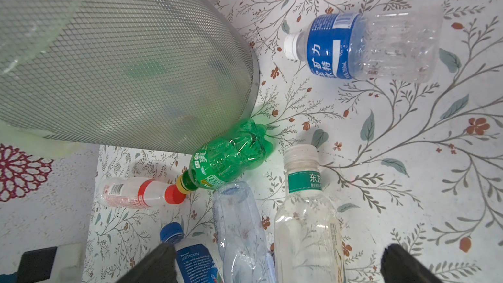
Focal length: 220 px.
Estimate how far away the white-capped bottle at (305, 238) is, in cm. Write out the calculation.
Physical size: about 6.5 cm
Edges: (274, 240), (341, 237)
Apparent size = sqrt((341 - 274)^2 + (240 - 237)^2) = 67 px
Depth = focal length * physical size / apparent size = 220 * 6.5 / 67 = 21.3 cm
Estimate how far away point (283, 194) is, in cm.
28.4
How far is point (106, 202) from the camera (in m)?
0.423
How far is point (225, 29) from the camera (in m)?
0.296
